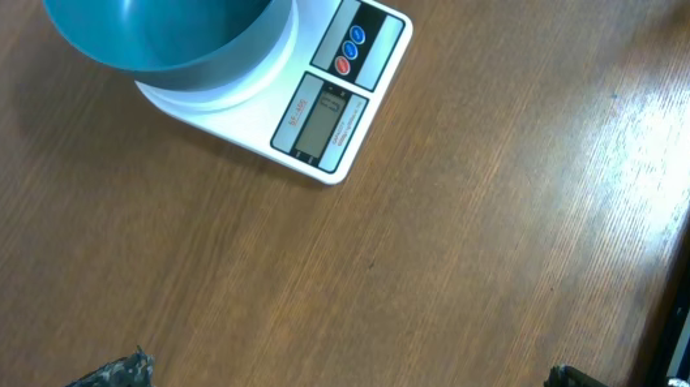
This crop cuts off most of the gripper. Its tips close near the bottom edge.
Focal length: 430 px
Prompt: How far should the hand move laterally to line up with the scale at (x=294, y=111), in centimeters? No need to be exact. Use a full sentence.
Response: The lateral offset of the scale at (x=294, y=111) from the gripper fingertips is 5 cm left.

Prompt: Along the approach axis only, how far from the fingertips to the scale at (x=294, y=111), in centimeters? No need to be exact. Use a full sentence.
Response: Looking down the gripper's axis, the fingertips are behind the scale at (x=294, y=111) by 27 cm.

